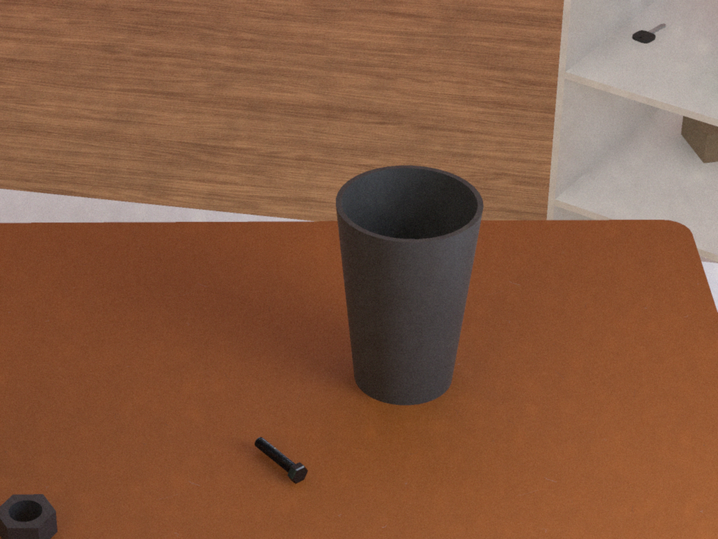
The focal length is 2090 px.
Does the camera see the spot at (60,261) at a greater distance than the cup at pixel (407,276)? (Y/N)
Y

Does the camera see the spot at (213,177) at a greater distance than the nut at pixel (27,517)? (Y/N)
Y

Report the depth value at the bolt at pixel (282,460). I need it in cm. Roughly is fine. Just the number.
107

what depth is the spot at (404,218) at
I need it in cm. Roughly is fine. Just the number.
113

